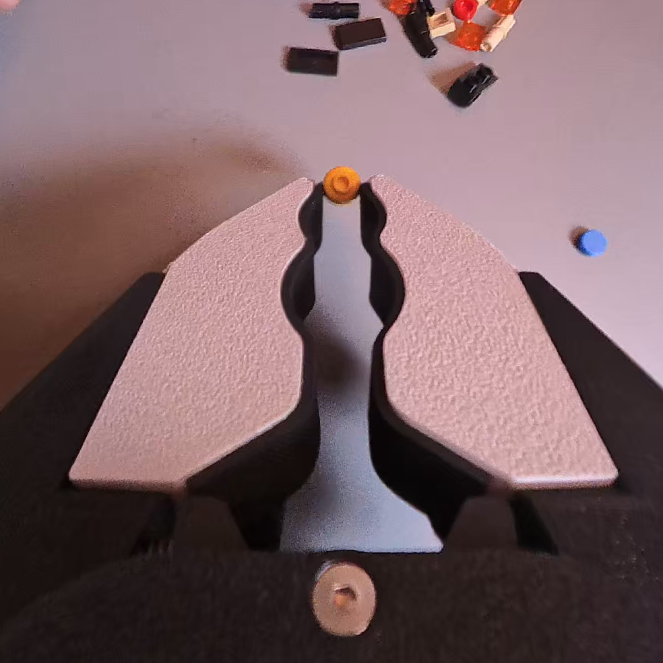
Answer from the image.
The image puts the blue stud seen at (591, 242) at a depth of 0.162 meters.
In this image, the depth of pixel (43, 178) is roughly 0.158 meters.
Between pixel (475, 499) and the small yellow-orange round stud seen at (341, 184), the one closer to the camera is pixel (475, 499).
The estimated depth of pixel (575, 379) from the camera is 0.078 meters.
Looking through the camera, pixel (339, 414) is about 0.160 meters away.
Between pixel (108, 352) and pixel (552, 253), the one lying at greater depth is pixel (552, 253).
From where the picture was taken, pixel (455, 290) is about 0.091 meters away.
